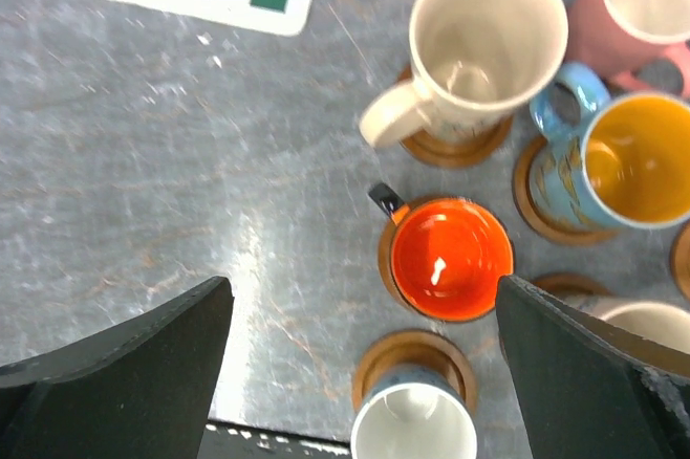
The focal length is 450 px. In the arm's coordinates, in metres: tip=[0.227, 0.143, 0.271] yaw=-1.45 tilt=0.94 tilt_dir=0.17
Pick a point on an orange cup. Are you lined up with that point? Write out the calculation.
Orange cup: at (450, 257)
Spot straight below the gripper: (385, 268)
Offset right in the picture ≈ 0.054 m
Offset up in the picture ≈ 0.010 m
Picture right, in the arm's axes = (cos(yaw), sin(yaw)) = (cos(-1.45), sin(-1.45)) = (0.121, -0.993)
Picture up, in the arm's axes = (-sin(yaw), cos(yaw)) = (0.993, 0.121)
Move = offset right * picture right + offset up * picture up = 0.054 * (0.121, -0.993) + 0.010 * (0.993, 0.121) = (0.016, -0.052) m
New position = tip + move = (0.227, 0.143) + (0.016, -0.052) = (0.243, 0.091) m
Distance to move = sqrt(0.016^2 + (-0.052)^2) = 0.054 m
Lined up (within 0.02 m)? 0.054 >= 0.02, so no
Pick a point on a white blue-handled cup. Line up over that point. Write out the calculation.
White blue-handled cup: at (413, 436)
Spot straight below the gripper: (385, 268)
Offset right in the picture ≈ 0.023 m
Offset up in the picture ≈ -0.134 m
Picture right, in the arm's axes = (cos(yaw), sin(yaw)) = (cos(-1.45), sin(-1.45)) = (0.121, -0.993)
Picture up, in the arm's axes = (-sin(yaw), cos(yaw)) = (0.993, 0.121)
Move = offset right * picture right + offset up * picture up = 0.023 * (0.121, -0.993) + (-0.134) * (0.993, 0.121) = (-0.130, -0.039) m
New position = tip + move = (0.227, 0.143) + (-0.130, -0.039) = (0.097, 0.104) m
Distance to move = sqrt((-0.130)^2 + (-0.039)^2) = 0.136 m
Already lined up (within 0.02 m)? 0.136 >= 0.02, so no
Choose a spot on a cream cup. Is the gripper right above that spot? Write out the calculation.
Cream cup: at (481, 38)
Spot straight below the gripper: (385, 268)
Offset right in the picture ≈ 0.075 m
Offset up in the picture ≈ 0.176 m
Picture right, in the arm's axes = (cos(yaw), sin(yaw)) = (cos(-1.45), sin(-1.45)) = (0.121, -0.993)
Picture up, in the arm's axes = (-sin(yaw), cos(yaw)) = (0.993, 0.121)
Move = offset right * picture right + offset up * picture up = 0.075 * (0.121, -0.993) + 0.176 * (0.993, 0.121) = (0.184, -0.053) m
New position = tip + move = (0.227, 0.143) + (0.184, -0.053) = (0.411, 0.090) m
Distance to move = sqrt(0.184^2 + (-0.053)^2) = 0.191 m
Lined up (within 0.02 m)? 0.191 >= 0.02, so no
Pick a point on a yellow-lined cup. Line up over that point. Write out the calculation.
Yellow-lined cup: at (644, 158)
Spot straight below the gripper: (385, 268)
Offset right in the picture ≈ 0.199 m
Offset up in the picture ≈ 0.085 m
Picture right, in the arm's axes = (cos(yaw), sin(yaw)) = (cos(-1.45), sin(-1.45)) = (0.121, -0.993)
Picture up, in the arm's axes = (-sin(yaw), cos(yaw)) = (0.993, 0.121)
Move = offset right * picture right + offset up * picture up = 0.199 * (0.121, -0.993) + 0.085 * (0.993, 0.121) = (0.108, -0.187) m
New position = tip + move = (0.227, 0.143) + (0.108, -0.187) = (0.335, -0.044) m
Distance to move = sqrt(0.108^2 + (-0.187)^2) = 0.216 m
Already lined up (within 0.02 m)? 0.216 >= 0.02, so no
